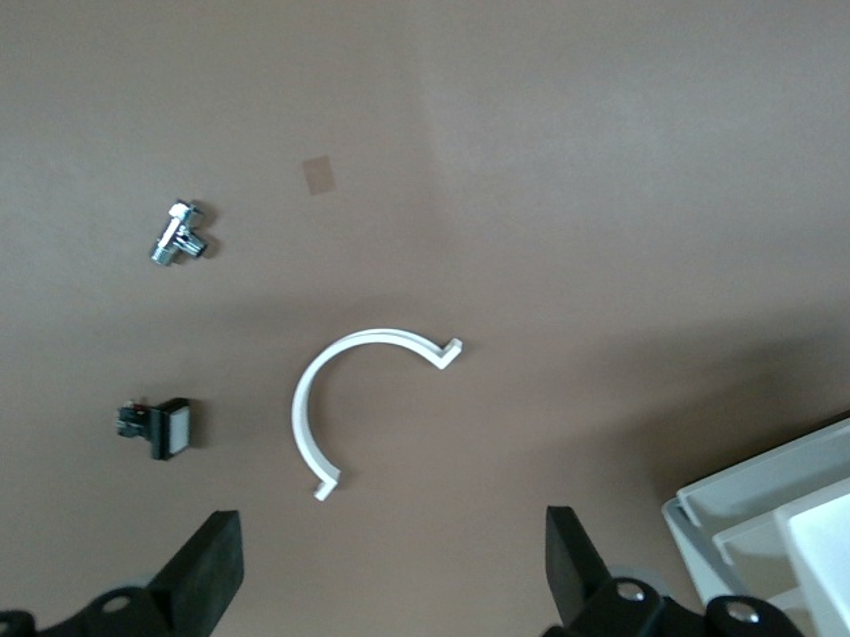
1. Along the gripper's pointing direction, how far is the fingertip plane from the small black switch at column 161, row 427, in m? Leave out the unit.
0.286
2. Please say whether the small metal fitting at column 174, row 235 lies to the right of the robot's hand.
No.
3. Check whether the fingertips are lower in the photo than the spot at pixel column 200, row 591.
No.
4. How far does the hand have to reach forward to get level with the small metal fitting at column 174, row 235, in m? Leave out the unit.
0.286
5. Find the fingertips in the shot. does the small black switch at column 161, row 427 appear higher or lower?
Higher.
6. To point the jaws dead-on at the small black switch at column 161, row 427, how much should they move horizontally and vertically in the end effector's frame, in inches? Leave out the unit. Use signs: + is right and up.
-9.0, -2.2
